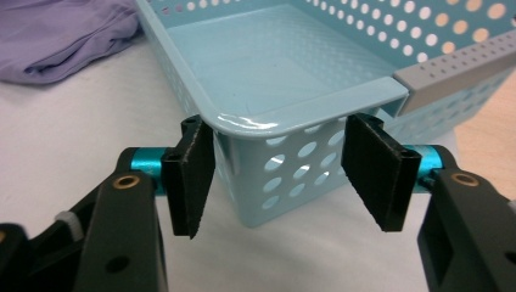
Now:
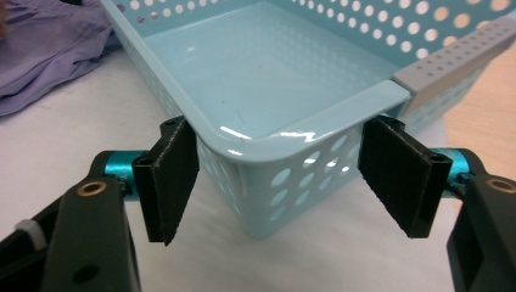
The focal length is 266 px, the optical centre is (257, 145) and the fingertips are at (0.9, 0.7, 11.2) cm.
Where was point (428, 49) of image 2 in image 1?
[429, 54]
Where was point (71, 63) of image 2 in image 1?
[108, 40]
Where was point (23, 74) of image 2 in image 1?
[66, 47]
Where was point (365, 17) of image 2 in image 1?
[372, 20]
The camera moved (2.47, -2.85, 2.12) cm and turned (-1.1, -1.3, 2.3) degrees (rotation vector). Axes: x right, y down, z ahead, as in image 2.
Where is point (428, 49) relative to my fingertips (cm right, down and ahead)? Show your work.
Match in image 1: (429, 54)
Lens distortion: small
With the camera's turn undone = (429, 54) rotated by (1.1, 1.3, -2.3) degrees = (435, 40)
Disparity in y = 40 - 49 = -9 px, too small to triangulate
Depth by eye ~ 21.5 cm
Right of the camera ~ 14.0 cm
Down from the camera ~ -7.9 cm
From the fingertips = (right, down, depth) - fingertips = (14.0, -7.9, 21.5) - (0.9, 0.7, 11.2) = (13.1, -8.6, 10.3) cm
Between the fingers? no
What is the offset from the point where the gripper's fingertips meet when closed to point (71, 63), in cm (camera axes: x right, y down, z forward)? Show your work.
Match in image 1: (108, 40)
Lens distortion: small
With the camera's turn undone = (108, 40) rotated by (1.1, 1.3, -2.3) degrees = (111, 41)
Disparity in x = 111 - 71 = 40 px
Pixels from centre = 111 - 257 = -146 px
Depth = (focal length * move right - pixels from centre * move ahead) / disparity = (266 * 2.47 - (-146) * 2.12) / 40 = (657.02 - (-309.52)) / 40 = 966.54 / 40 = 24.2 cm
Right of the camera ~ -17.2 cm
Down from the camera ~ -7.5 cm
From the fingertips = (right, down, depth) - fingertips = (-17.2, -7.5, 24.2) - (0.9, 0.7, 11.2) = (-18.1, -8.2, 13.0) cm
Between the fingers? no
